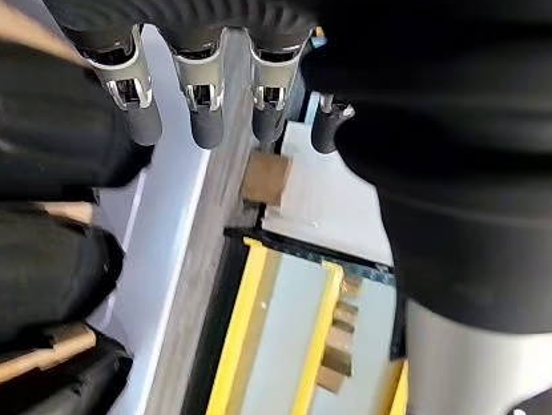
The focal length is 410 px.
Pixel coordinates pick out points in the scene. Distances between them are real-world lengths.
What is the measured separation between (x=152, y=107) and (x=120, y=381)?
1.457ft

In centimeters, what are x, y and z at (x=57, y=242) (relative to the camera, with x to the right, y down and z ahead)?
(-24.6, 4.0, 44.6)

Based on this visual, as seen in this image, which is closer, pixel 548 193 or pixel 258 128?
pixel 548 193

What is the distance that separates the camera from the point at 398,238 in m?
0.067

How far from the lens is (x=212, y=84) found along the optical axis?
0.515 ft

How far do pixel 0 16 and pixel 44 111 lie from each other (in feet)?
0.280

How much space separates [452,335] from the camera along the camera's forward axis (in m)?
0.064

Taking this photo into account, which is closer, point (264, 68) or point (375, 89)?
point (375, 89)

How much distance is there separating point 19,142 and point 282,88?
0.298 metres

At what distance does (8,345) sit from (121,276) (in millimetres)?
189

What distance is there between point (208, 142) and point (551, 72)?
14.9 centimetres

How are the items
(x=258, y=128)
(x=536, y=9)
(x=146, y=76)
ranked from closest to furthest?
1. (x=536, y=9)
2. (x=146, y=76)
3. (x=258, y=128)

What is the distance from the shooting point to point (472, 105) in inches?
2.07

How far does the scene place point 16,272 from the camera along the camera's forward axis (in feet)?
1.289

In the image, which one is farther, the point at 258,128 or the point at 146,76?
the point at 258,128

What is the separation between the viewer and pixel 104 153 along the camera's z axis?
448 millimetres

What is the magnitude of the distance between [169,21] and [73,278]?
0.464 metres

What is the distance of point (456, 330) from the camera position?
63 millimetres

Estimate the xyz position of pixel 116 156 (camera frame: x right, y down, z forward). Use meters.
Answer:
(-0.184, -0.059, 0.465)

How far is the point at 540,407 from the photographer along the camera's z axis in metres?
0.064

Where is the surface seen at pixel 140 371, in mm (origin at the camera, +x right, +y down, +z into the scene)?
(-178, 216, 520)

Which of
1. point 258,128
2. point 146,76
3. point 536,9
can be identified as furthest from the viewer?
point 258,128

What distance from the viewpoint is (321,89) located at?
70mm
